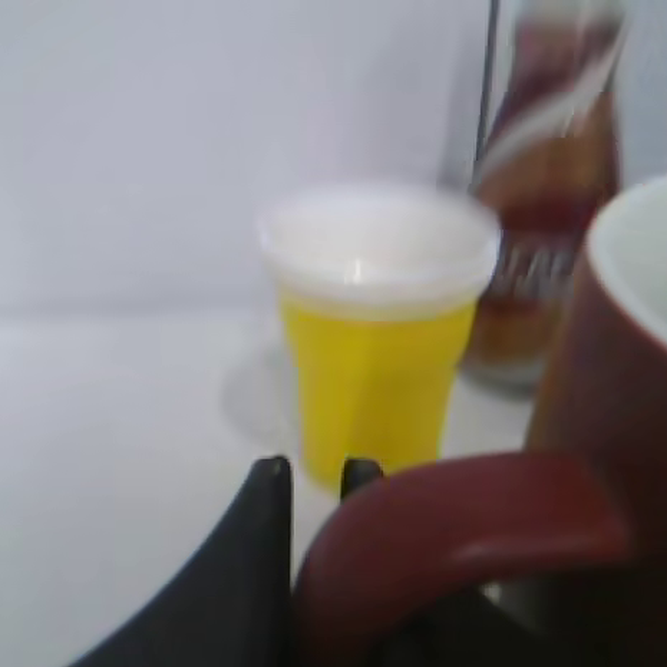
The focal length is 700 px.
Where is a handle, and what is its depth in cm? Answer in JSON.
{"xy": [433, 531], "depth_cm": 6.7}
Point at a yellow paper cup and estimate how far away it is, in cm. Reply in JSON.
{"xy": [382, 266], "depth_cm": 23.5}
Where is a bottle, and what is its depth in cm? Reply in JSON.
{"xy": [548, 164], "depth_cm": 24.0}
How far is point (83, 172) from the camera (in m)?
0.307
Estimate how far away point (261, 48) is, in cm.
28.6
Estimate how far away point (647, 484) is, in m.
0.068
